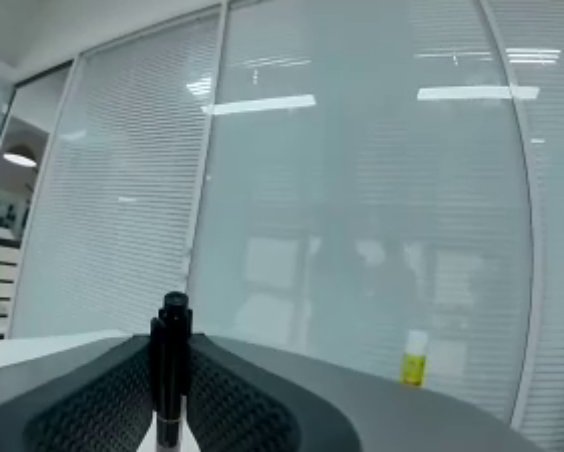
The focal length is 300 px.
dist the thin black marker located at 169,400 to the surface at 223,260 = 956 mm
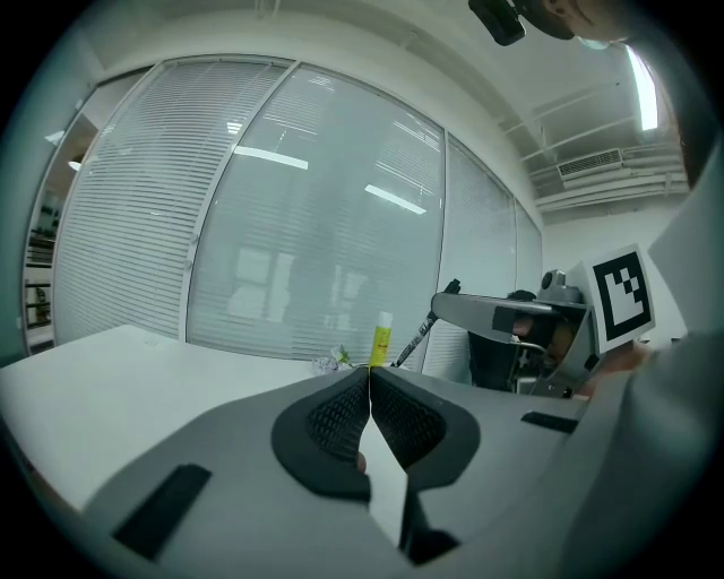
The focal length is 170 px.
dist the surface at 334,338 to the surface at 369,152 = 884 mm
